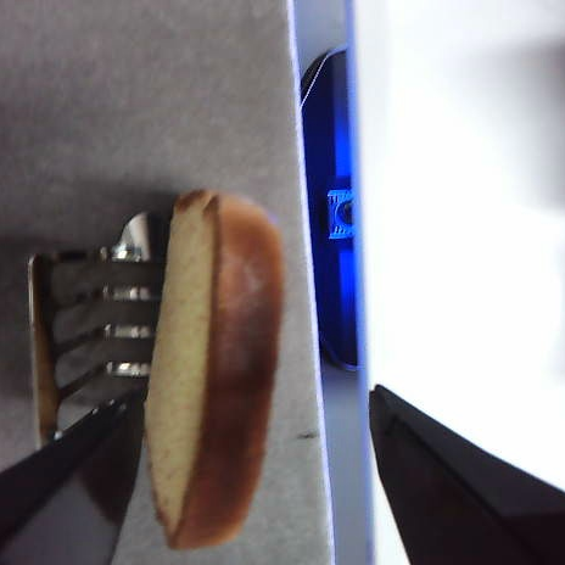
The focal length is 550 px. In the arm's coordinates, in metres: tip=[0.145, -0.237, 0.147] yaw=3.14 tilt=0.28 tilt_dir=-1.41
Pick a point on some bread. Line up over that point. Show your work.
Bread: at (218, 367)
Spot straight below the gripper: (259, 393)
Offset right in the picture: about -0.010 m
Offset up in the picture: about 0.007 m
Picture right, in the arm's axes = (cos(yaw), sin(yaw)) = (cos(3.14), sin(3.14)) = (-1.000, 0.002)
Picture up, in the arm's axes = (-sin(yaw), cos(yaw)) = (-0.002, -1.000)
Move = offset right * picture right + offset up * picture up = -0.010 * (-1.000, 0.002) + 0.007 * (-0.002, -1.000) = (0.010, -0.007) m
Target = tip + move = (0.145, -0.237) + (0.010, -0.007) = (0.155, -0.244) m
Distance to move = sqrt(0.010^2 + (-0.007)^2) = 0.012 m
Lined up before moving (within 0.02 m)? 0.012 < 0.02, so yes
